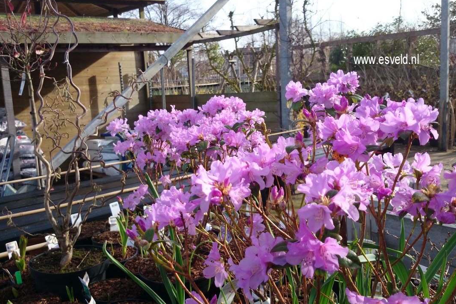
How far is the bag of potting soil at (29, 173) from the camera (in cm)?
566.0
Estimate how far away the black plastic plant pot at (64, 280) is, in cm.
192.3
